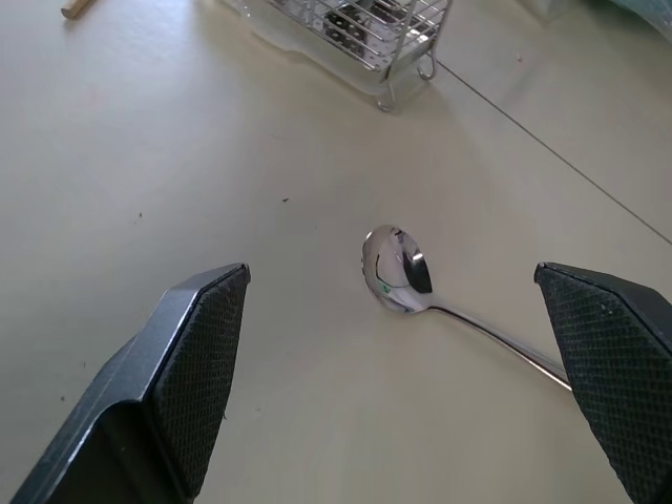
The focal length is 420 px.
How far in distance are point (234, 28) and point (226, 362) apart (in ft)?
0.993

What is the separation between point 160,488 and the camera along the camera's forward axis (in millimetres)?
63

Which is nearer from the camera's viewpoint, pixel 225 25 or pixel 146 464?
pixel 146 464

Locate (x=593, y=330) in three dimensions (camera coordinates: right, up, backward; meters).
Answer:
(0.051, -0.015, -0.080)

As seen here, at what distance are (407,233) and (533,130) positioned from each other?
0.517 ft

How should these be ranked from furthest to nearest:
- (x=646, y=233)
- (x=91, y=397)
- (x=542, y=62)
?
(x=542, y=62) → (x=646, y=233) → (x=91, y=397)

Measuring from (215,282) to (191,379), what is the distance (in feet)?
0.079

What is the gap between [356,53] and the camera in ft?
0.930

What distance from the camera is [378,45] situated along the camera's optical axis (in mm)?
283

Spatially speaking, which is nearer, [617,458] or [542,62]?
[617,458]

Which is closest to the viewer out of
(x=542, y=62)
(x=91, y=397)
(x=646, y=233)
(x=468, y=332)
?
(x=91, y=397)

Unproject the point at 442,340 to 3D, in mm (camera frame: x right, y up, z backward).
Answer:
(56, -44, -207)

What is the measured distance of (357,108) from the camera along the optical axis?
287 mm

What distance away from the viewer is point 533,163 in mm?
297

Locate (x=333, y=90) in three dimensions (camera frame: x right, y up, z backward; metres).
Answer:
(0.002, 0.113, -0.291)

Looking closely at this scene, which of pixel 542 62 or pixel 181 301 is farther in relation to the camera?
pixel 542 62

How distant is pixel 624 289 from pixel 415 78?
27.9cm

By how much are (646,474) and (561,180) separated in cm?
26.8

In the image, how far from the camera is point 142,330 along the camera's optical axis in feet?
0.225

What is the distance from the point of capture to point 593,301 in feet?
0.262

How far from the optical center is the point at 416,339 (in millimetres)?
206

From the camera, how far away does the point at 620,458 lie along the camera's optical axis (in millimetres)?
72

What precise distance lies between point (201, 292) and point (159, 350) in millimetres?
17
